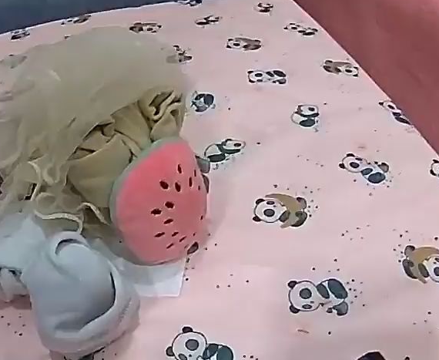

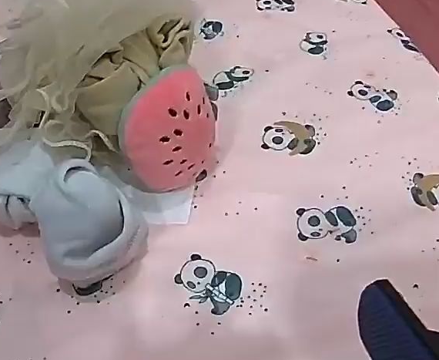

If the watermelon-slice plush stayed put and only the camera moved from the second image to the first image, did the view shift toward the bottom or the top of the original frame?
the top
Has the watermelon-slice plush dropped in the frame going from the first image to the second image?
no
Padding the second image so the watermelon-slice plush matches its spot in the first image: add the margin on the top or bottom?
top
